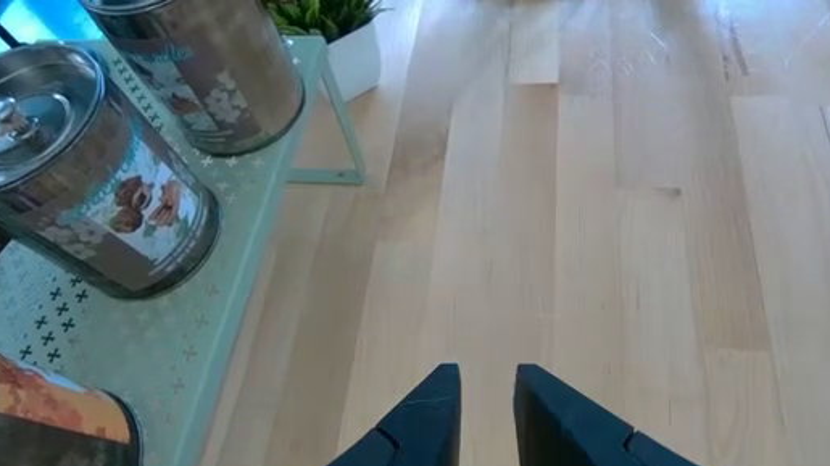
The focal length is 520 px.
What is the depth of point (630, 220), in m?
0.399
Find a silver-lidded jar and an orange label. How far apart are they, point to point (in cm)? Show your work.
Silver-lidded jar: pixel (74, 178), depth: about 19.4 cm
Orange label: pixel (36, 395), depth: about 18.0 cm
Difference in the image plane: about 7.9 cm
Depth difference = 19.4 - 18.0 = 1.4 cm
Straight-line distance = sqrt(difference in the image plane^2 + depth difference^2) = sqrt(7.9^2 + 1.4^2) = 8.0 cm
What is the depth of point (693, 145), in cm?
42.1
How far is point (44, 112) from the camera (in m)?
0.208
